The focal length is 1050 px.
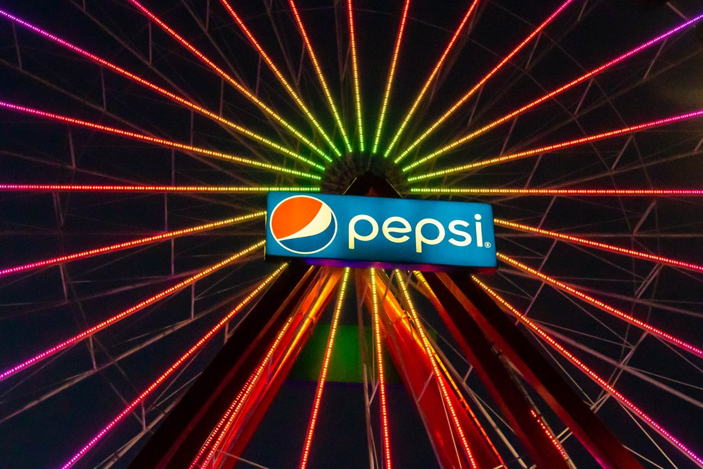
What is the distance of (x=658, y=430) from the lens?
1234cm

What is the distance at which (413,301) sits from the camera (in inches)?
540

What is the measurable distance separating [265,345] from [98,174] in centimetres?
354

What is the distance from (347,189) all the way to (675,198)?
480cm

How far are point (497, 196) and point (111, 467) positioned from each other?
20.1 feet

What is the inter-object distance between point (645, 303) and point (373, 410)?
3.86 m

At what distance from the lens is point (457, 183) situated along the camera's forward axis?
1435cm

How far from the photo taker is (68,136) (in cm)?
1336

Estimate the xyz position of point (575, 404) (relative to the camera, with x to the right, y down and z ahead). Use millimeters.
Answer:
(2307, 1746, 10866)

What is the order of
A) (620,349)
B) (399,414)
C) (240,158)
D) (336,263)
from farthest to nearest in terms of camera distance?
(399,414) → (620,349) → (240,158) → (336,263)

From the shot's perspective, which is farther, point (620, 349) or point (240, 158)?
point (620, 349)

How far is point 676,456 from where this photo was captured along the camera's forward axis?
23.1 m

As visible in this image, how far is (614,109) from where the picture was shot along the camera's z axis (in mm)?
15055

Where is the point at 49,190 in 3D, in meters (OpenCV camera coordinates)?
(-3.64, -0.53, 12.49)

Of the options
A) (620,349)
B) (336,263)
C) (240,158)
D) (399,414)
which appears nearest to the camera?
(336,263)

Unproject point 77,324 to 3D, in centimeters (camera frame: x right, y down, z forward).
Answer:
(-344, 112, 1303)

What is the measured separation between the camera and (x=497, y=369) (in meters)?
11.4

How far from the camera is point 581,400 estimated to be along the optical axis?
11.0 m

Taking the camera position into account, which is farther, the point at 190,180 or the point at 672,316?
the point at 672,316

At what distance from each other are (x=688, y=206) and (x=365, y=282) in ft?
17.7

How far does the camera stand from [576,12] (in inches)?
604

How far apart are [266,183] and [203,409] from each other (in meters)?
3.96
